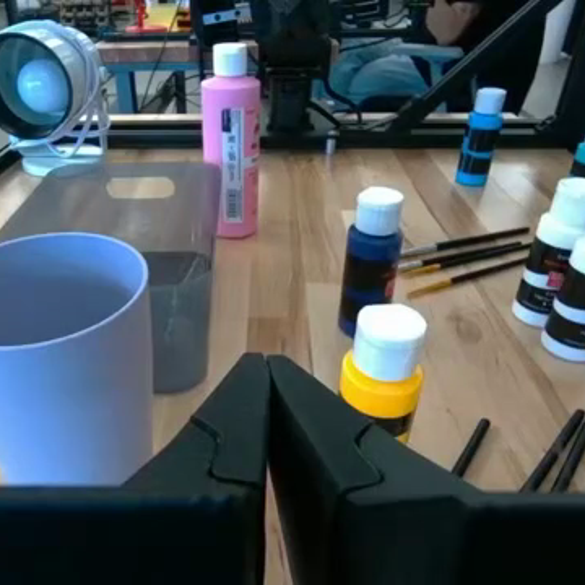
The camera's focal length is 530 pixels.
Cam view up-or-down from the tool axis for the pink bottle at column 233, row 88 ... up
the yellow-orange bottle at column 381, row 382 fingertip range (millimeters) ... 117
depth at the pink bottle at column 233, row 88 (millimeters) ... 428
